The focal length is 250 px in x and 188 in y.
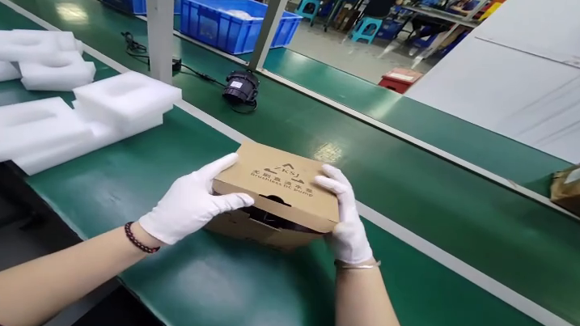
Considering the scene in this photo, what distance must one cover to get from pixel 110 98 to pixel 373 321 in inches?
23.15

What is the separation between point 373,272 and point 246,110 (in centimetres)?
59.0

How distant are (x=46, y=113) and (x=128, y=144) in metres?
0.161

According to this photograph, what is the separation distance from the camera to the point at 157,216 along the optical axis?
241mm

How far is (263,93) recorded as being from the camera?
0.858 meters

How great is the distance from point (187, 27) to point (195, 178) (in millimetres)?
1125

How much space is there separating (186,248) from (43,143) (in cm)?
34.3

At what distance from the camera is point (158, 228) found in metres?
0.237

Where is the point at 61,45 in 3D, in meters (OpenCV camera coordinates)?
(-0.600, -0.415, 0.540)

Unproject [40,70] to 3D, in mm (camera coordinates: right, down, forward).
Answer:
(-583, -289, 470)

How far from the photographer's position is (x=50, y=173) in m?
0.380

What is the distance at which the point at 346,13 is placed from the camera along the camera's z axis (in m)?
4.262

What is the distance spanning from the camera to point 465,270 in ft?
1.787

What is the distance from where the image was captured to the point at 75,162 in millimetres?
412

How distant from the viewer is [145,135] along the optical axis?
516 mm

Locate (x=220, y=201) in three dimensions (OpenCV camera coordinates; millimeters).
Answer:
(-78, 57, 272)

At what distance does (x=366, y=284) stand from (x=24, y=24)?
1.466 meters

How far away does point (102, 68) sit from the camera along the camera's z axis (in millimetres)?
645
